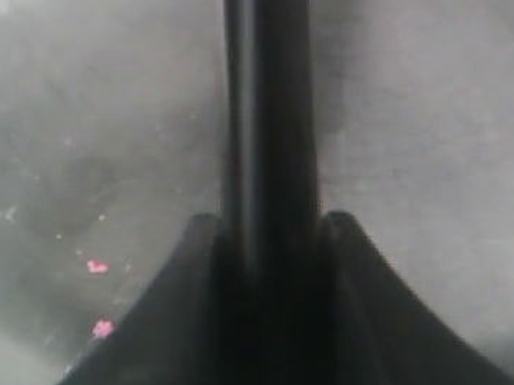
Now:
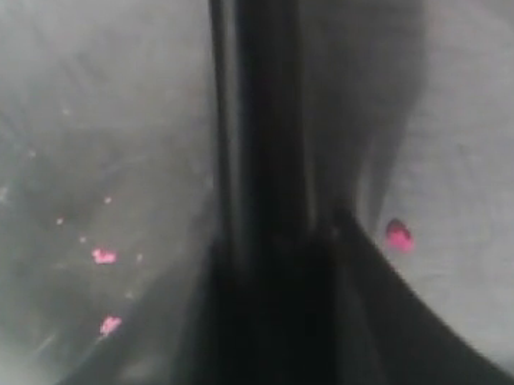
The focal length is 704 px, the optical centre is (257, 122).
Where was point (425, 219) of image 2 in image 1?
[369, 230]
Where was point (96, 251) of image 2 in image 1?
[90, 262]
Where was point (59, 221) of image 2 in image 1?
[58, 236]
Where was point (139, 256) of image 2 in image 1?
[128, 266]
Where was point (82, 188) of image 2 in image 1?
[80, 206]
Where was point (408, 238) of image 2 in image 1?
hidden
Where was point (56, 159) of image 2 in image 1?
[58, 181]
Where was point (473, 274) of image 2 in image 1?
[408, 276]
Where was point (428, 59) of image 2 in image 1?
[368, 97]
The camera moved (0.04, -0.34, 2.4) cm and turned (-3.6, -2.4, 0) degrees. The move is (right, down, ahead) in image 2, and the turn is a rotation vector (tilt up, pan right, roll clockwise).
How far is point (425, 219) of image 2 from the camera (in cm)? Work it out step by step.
In image 1: (369, 230)
Lens distortion: small
Without the rotation = (369, 230) rotated by (3.6, 2.4, 0) degrees = (398, 186)
Disparity in y = 186 - 219 = -33 px
Pixels from centre = 186 - 122 = 64 px
Depth = (focal length · move down - pixels from centre · move ahead) / disparity = (704 · (-0.34) - 64 · 2.4) / (-33) = (-239.36 - 153.6) / (-33) = -392.96 / (-33) = 11.9 cm
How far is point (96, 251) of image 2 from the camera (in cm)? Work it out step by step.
In image 1: (90, 262)
Lens distortion: small
Without the rotation = (90, 262) rotated by (3.6, 2.4, 0) degrees = (122, 215)
Disparity in y = 215 - 251 = -36 px
Pixels from centre = 215 - 122 = 93 px
Depth = (focal length · move down - pixels from centre · move ahead) / disparity = (704 · (-0.34) - 93 · 2.4) / (-36) = (-239.36 - 223.2) / (-36) = -462.56 / (-36) = 12.8 cm
